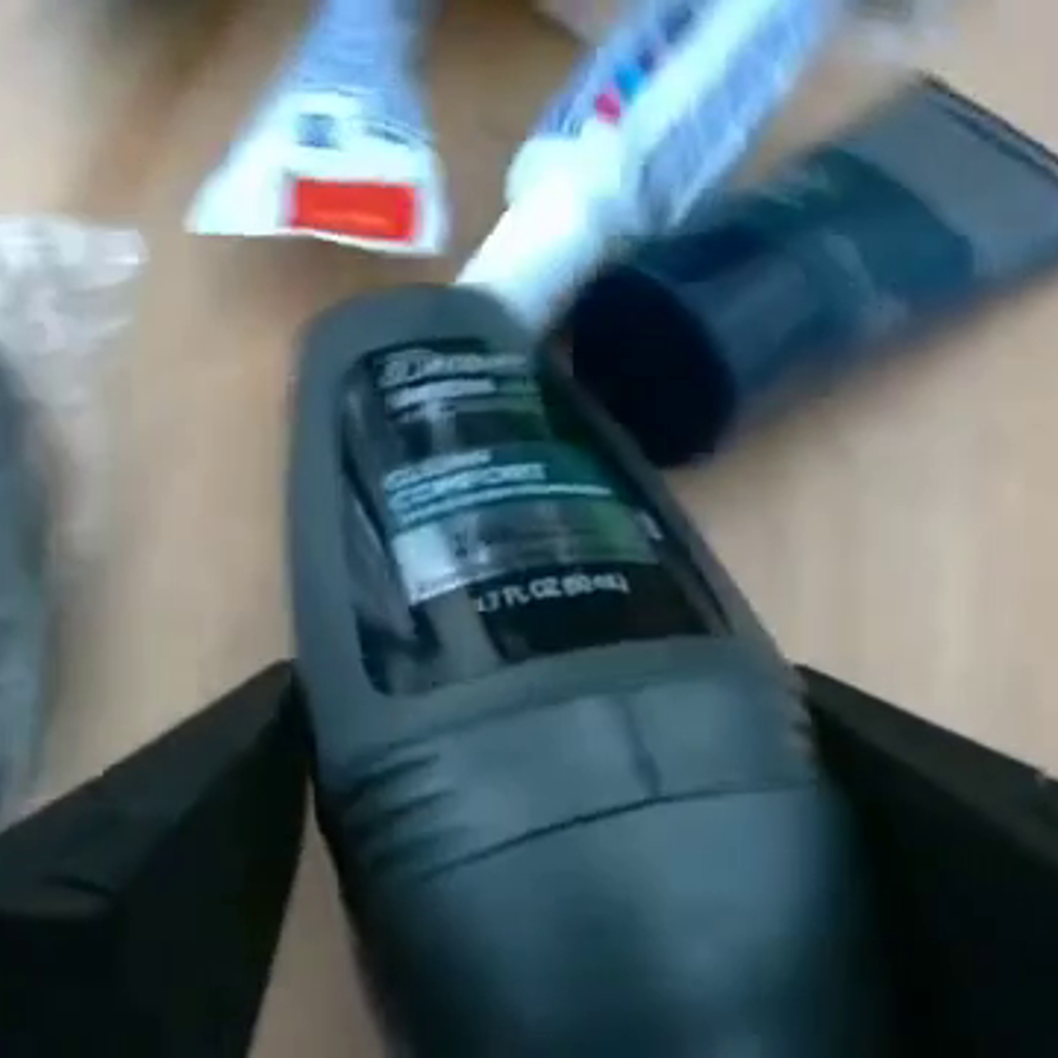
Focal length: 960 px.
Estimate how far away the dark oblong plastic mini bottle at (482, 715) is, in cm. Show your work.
True span ≈ 4.3 cm
Edge pixels: (315, 764), (764, 634)
Apparent span = √((764 − 315)² + (764 − 634)²) = 467 px
Depth = focal length × true span ÷ apparent span = 960 × 4.3 ÷ 467 = 8.8 cm
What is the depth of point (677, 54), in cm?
14.4
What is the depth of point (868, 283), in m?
0.127
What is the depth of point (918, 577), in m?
0.124
